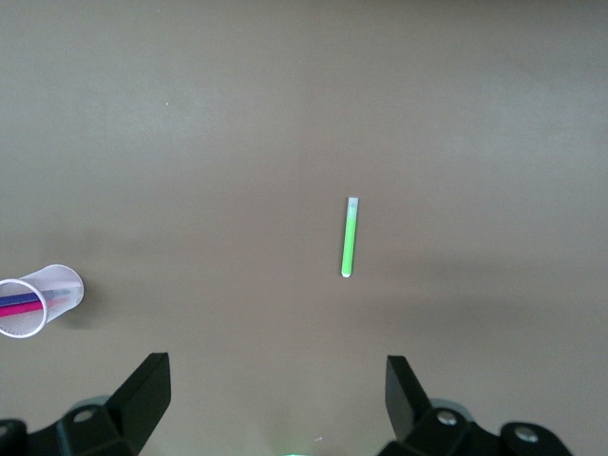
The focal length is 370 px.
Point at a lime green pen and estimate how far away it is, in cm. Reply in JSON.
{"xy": [348, 236], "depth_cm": 59.3}
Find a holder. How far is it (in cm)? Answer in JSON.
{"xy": [40, 299], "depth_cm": 55.3}
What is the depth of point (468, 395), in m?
0.649
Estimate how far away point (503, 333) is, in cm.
62.8
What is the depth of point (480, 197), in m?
0.588
